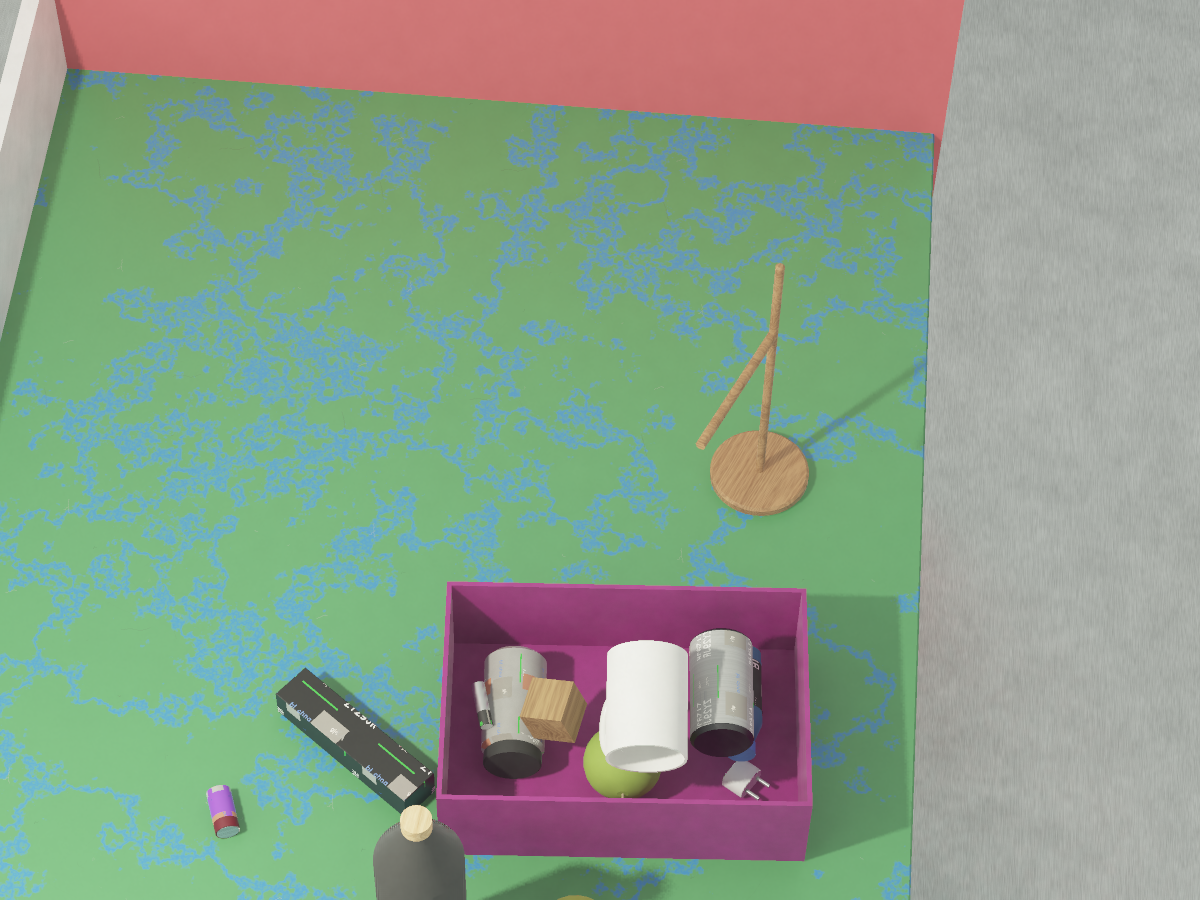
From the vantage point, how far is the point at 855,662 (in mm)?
3370

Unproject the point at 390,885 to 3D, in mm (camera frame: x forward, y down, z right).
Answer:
(2944, 413, -199)

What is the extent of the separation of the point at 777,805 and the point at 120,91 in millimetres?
1307

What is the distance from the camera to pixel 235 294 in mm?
3645

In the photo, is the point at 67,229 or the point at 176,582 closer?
the point at 176,582

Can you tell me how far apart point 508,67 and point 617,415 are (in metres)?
0.50

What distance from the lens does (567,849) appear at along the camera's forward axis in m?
3.22

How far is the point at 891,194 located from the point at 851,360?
0.26 m

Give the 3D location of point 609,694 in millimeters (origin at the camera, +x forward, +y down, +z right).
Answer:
(3155, 249, 10)

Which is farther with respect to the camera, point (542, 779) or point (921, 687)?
point (921, 687)

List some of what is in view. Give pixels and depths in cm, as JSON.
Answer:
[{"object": "jar", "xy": [506, 706], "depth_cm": 325.3}, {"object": "battery", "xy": [223, 811], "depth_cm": 322.5}]

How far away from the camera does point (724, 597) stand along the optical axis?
328.9 cm

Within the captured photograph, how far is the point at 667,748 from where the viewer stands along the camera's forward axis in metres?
3.18

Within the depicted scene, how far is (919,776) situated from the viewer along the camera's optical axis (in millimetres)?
4119

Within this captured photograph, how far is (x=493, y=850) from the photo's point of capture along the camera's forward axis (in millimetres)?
3221

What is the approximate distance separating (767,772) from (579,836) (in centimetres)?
22.7

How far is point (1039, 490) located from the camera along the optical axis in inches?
172.62

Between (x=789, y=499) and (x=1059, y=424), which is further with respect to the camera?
(x=1059, y=424)
